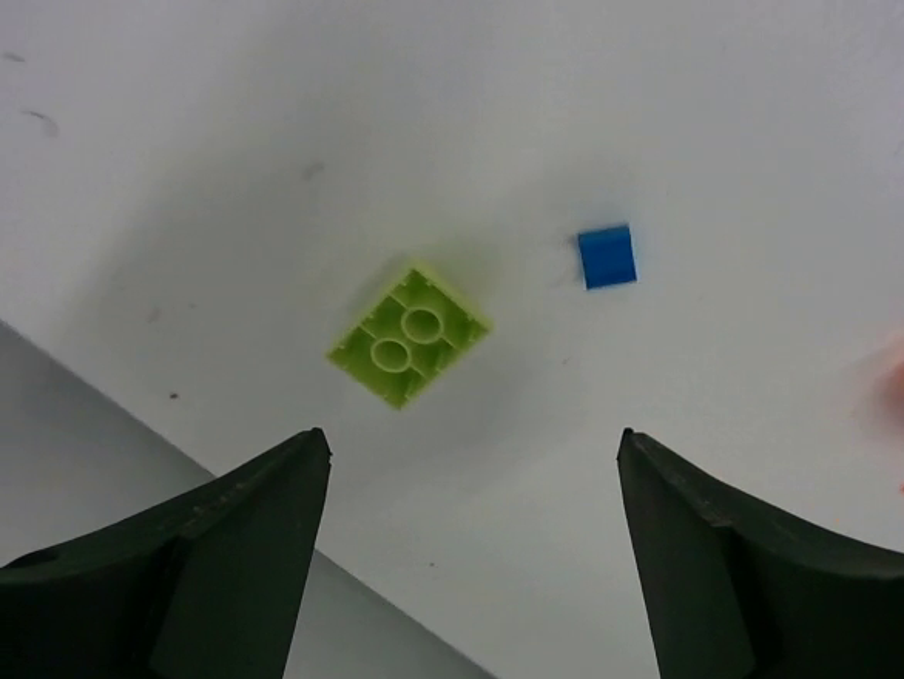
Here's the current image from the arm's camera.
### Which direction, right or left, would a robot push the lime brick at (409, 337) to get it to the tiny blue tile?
right

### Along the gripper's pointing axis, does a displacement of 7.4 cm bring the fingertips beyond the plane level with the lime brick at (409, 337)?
Yep.

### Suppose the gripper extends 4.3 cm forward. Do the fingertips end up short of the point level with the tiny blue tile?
Yep.

